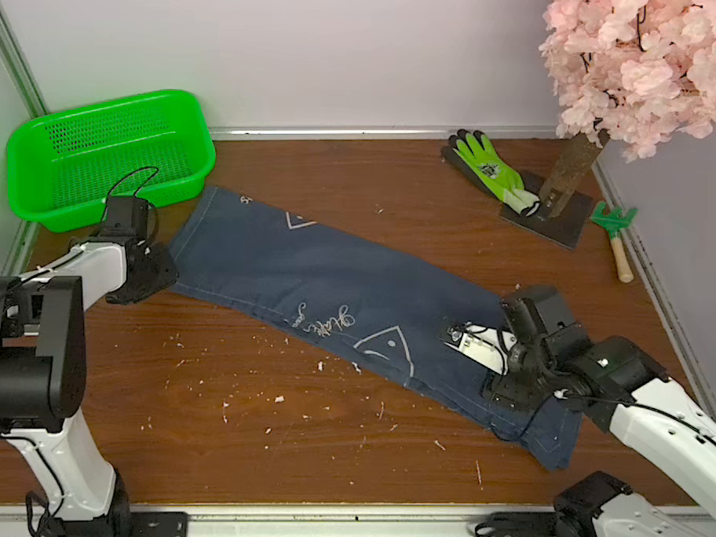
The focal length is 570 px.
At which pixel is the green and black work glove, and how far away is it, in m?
(513, 191), 1.104 m
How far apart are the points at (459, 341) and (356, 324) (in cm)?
23.7
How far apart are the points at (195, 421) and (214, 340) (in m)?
0.13
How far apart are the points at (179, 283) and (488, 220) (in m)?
0.60
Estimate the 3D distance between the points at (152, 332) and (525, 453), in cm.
59.8
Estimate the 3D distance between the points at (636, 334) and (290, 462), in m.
0.61
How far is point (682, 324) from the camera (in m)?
1.00
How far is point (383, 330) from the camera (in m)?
0.92
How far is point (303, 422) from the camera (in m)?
0.85
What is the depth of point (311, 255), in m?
1.04
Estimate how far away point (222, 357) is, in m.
0.92
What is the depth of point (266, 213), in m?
1.09
